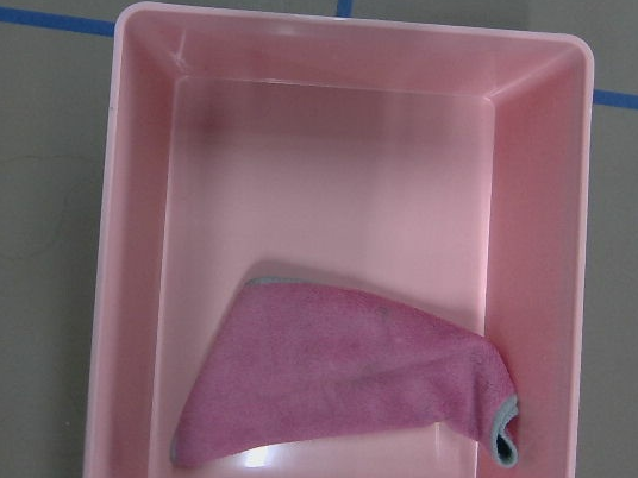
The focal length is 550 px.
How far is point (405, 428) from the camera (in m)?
0.374
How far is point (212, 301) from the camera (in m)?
0.373
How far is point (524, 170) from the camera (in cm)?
34.1
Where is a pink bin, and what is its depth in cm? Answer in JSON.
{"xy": [399, 161], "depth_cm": 37.9}
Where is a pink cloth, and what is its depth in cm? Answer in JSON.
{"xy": [308, 362], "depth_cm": 35.7}
